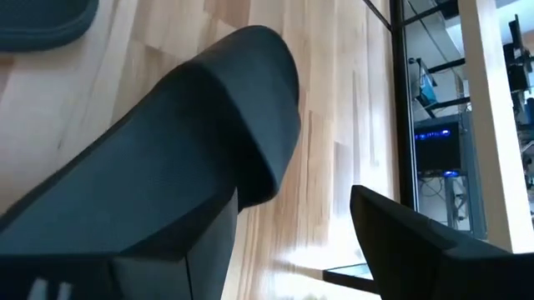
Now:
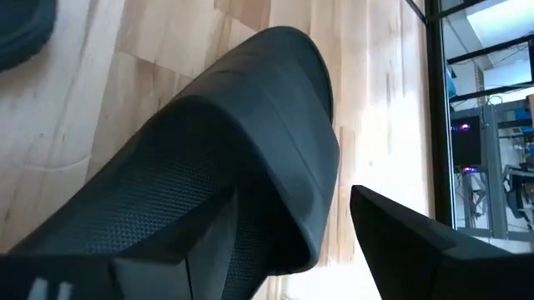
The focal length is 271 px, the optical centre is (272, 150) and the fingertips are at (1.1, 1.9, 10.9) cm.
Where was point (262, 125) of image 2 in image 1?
[243, 94]
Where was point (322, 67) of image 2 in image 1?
[291, 60]
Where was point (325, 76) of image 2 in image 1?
[293, 67]
